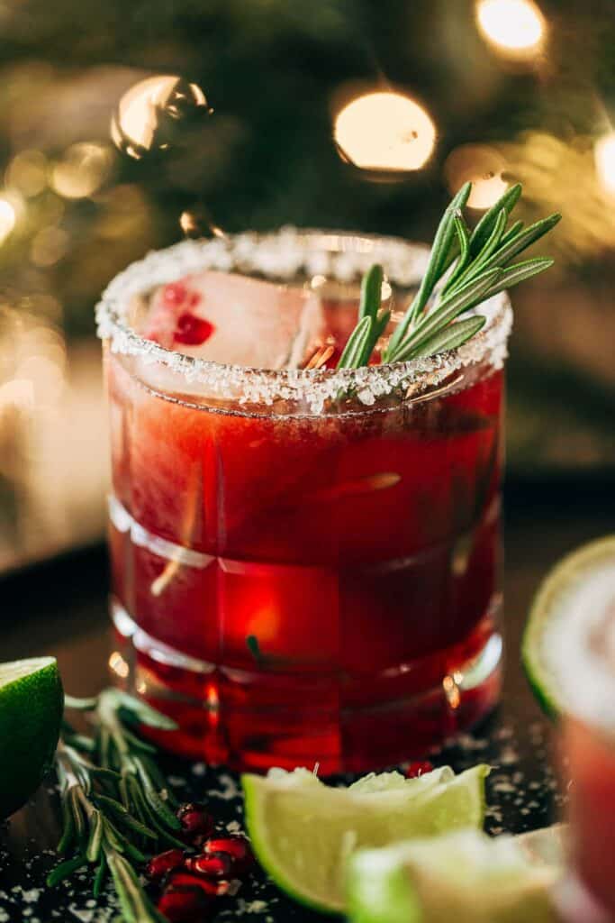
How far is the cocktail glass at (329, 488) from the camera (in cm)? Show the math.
Edge pixels: (295, 228), (295, 768)
True span ~ 11.5 cm
Apparent span = 768 - 228 = 540 px
Focal length ~ 2240 px
Distance from the camera = focal length * true span / apparent span = 2240 * 11.5 / 540 = 47.7 cm
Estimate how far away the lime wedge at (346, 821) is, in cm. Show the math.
Edge pixels: (245, 822), (483, 818)
True span ~ 4.5 cm
Apparent span = sqrt((483 - 245)**2 + (822 - 818)**2) = 238 px
Distance from the camera = focal length * true span / apparent span = 2240 * 4.5 / 238 = 42.4 cm
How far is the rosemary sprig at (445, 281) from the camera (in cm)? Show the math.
Edge pixels: (340, 358), (519, 200)
True span ~ 4.9 cm
Apparent span = sqrt((519 - 340)**2 + (358 - 200)**2) = 239 px
Distance from the camera = focal length * true span / apparent span = 2240 * 4.9 / 239 = 45.9 cm
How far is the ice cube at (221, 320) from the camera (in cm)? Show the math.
Edge pixels: (149, 302), (322, 338)
True span ~ 3.8 cm
Apparent span = sqrt((322 - 149)**2 + (338 - 302)**2) = 177 px
Distance from the camera = focal length * true span / apparent span = 2240 * 3.8 / 177 = 48.1 cm
